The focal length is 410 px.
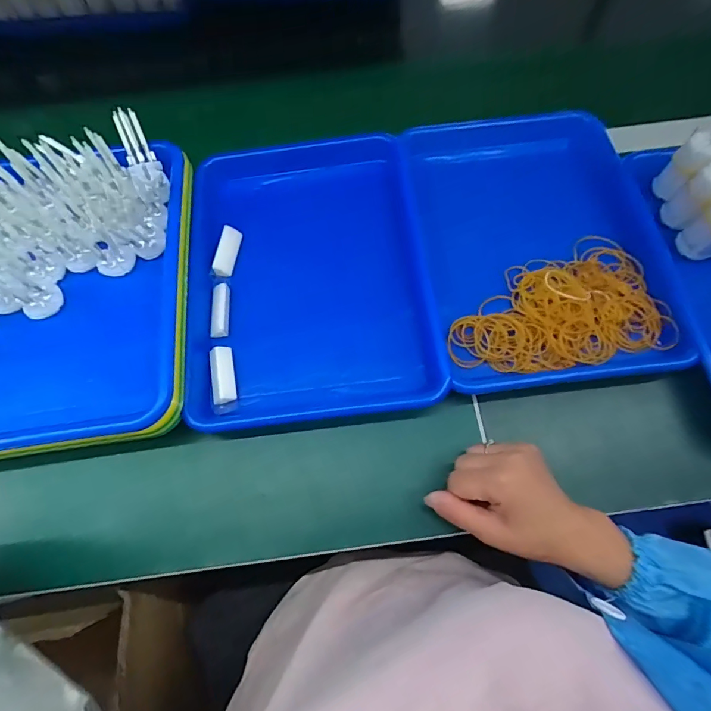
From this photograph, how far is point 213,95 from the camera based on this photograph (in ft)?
2.709

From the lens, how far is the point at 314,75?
0.812 metres

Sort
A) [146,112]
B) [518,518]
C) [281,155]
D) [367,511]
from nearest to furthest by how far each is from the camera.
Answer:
[518,518] → [367,511] → [281,155] → [146,112]

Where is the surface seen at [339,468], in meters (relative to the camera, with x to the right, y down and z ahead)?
(-0.016, 0.109, 0.399)

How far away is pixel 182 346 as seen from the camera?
0.389m

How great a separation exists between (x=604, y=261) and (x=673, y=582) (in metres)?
0.303

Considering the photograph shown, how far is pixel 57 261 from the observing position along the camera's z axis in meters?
0.426

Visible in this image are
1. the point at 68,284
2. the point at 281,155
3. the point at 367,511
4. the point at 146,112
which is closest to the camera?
the point at 367,511

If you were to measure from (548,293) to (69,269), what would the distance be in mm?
488

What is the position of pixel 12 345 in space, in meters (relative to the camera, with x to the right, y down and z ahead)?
(-0.333, -0.010, 0.408)

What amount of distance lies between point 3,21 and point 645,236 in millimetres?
963

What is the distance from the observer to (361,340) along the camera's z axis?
0.430 m

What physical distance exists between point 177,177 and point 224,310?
164 mm

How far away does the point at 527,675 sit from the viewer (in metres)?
0.203

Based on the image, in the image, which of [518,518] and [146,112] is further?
[146,112]

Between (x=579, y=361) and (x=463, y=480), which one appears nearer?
(x=463, y=480)

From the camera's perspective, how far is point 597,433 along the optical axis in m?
0.382

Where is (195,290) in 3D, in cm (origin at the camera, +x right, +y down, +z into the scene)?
(-16.4, -6.6, 42.5)

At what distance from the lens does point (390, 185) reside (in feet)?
1.561

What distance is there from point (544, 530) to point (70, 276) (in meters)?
0.501

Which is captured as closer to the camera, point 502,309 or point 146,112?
point 502,309

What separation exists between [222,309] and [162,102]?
2.107 ft

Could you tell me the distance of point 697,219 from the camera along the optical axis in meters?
0.415
